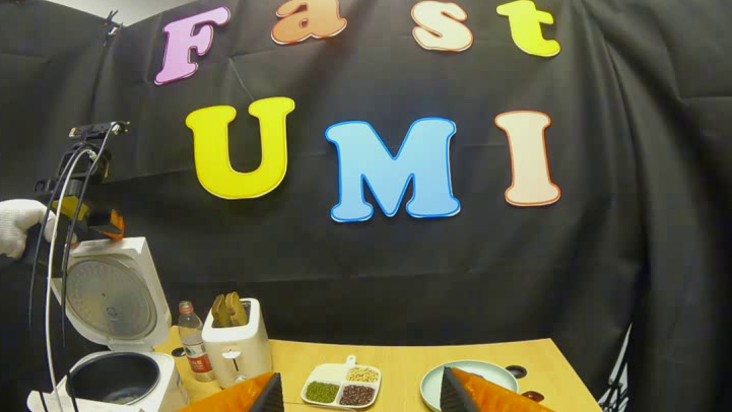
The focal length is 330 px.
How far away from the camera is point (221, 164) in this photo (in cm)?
85.2

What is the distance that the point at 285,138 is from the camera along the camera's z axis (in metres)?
0.85

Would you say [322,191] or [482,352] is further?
[322,191]

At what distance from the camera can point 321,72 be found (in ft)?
2.78

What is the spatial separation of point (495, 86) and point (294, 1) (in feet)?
2.30

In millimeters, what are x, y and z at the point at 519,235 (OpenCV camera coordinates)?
(418, 84, 819)

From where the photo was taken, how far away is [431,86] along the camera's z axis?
840mm

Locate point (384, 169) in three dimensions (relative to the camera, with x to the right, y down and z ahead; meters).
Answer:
(0.048, -0.107, 0.846)

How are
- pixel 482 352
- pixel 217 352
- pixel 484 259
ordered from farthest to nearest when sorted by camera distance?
pixel 484 259 → pixel 482 352 → pixel 217 352

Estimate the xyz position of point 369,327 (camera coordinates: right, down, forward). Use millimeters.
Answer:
(10, 380, 849)

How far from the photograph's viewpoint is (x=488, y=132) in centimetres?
83.1

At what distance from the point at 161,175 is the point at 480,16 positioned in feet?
3.75

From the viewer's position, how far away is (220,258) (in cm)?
86.3

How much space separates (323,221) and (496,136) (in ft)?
1.77

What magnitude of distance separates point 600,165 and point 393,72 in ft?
2.23

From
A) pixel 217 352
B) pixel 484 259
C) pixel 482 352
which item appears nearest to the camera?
pixel 217 352

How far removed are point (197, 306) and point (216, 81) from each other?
78.4cm

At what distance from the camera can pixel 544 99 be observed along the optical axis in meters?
0.82

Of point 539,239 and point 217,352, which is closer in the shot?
point 217,352

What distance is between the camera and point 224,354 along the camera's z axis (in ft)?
1.72

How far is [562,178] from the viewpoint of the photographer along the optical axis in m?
0.81

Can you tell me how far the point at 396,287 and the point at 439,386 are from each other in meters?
0.34
